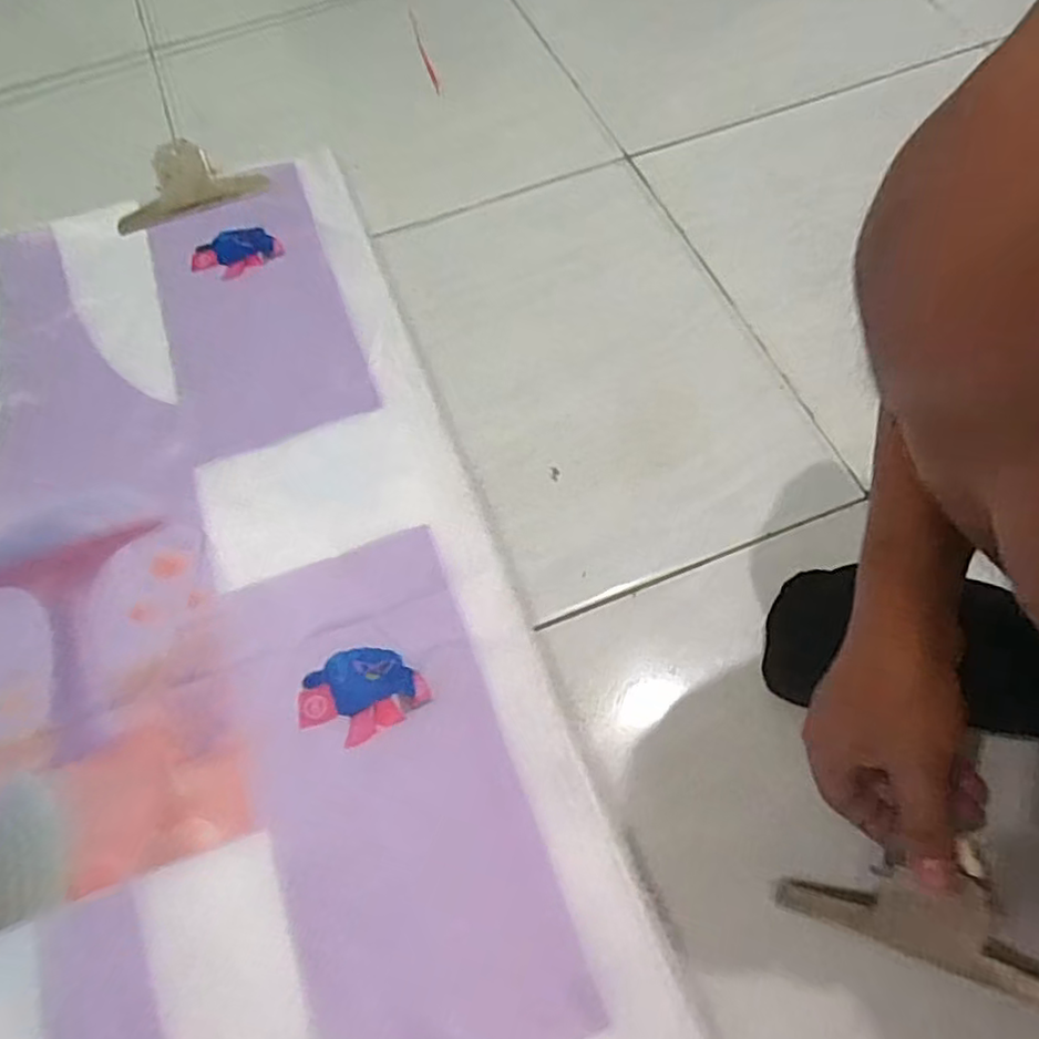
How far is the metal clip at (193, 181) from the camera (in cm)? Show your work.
Endpoints: (117, 226), (267, 177)
True span ≈ 14.6 cm
Apparent span = √((267 − 117)² + (226 − 177)²) = 158 px
Focal length ≈ 730 px
Distance from the camera = focal length × true span / apparent span = 730 × 14.6 / 158 = 67.5 cm
